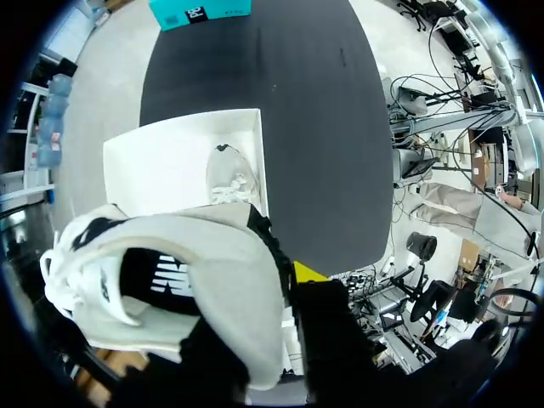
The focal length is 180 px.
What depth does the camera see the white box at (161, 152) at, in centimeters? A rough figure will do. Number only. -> 35
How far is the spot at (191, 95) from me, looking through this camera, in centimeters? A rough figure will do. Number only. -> 35
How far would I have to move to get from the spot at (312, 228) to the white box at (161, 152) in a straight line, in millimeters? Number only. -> 418
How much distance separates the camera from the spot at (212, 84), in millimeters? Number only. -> 350
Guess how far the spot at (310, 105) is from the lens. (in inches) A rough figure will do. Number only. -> 16
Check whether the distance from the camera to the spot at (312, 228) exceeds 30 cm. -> yep
